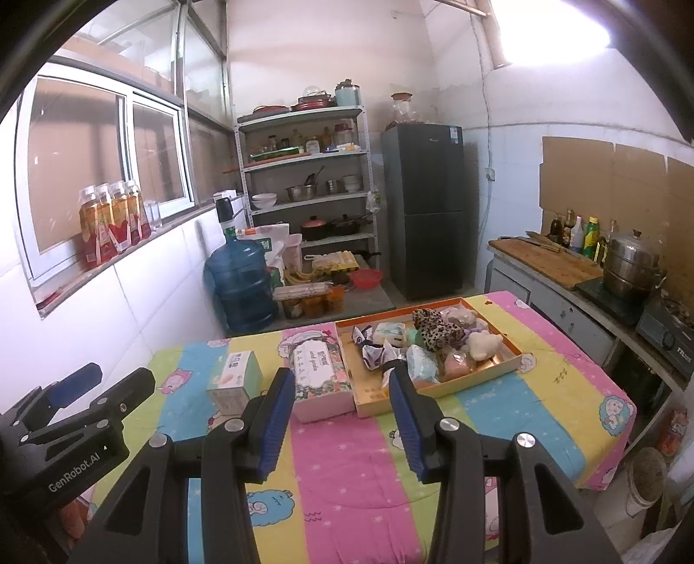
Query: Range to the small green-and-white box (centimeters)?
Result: 37.8 cm
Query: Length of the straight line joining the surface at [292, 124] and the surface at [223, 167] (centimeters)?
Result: 70.4 cm
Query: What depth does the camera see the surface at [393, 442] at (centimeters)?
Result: 32.3 cm
